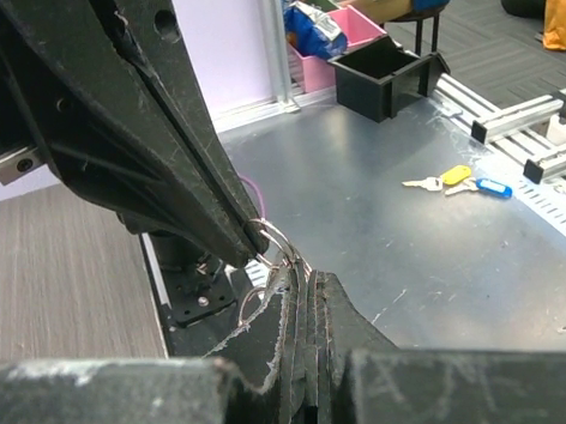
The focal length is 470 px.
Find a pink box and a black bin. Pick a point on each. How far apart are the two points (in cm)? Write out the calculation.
Pink box: pixel (311, 71), depth ≈ 82.5 cm
Black bin: pixel (402, 83), depth ≈ 74.6 cm
Gap in the image plane ≈ 15.3 cm
Depth gap = 82.5 - 74.6 = 7.9 cm
Total distance = √(gap in the image plane² + depth gap²) = √(15.3² + 7.9²) = 17.2 cm
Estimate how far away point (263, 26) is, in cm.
75.3
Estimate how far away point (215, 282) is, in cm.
54.4
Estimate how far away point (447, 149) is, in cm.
70.1
